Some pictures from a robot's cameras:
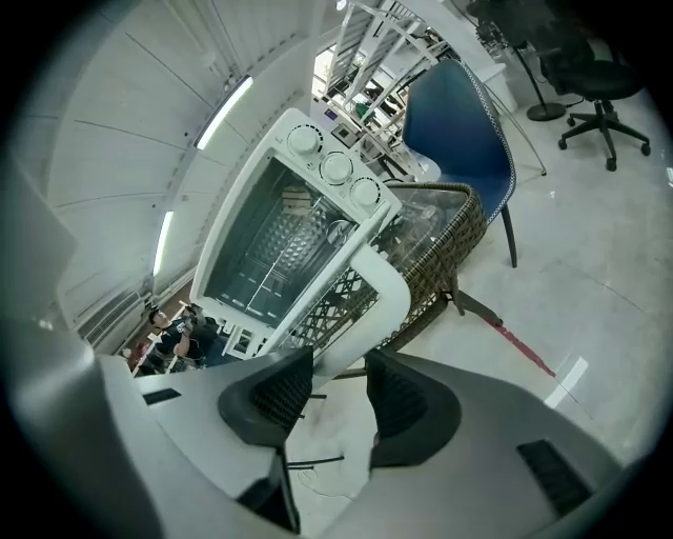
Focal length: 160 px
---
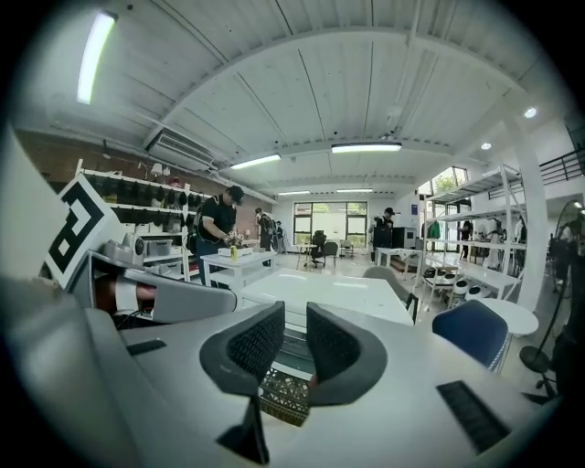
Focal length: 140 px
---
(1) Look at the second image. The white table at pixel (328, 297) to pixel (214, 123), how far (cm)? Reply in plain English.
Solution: It's about 293.2 cm.
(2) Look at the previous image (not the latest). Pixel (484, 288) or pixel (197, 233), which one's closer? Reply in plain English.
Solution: Pixel (484, 288) is closer to the camera.
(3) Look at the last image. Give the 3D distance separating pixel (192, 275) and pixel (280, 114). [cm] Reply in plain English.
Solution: Straight line: 350.1 cm.
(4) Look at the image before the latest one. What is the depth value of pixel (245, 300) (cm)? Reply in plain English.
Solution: Close to 36.1 cm.
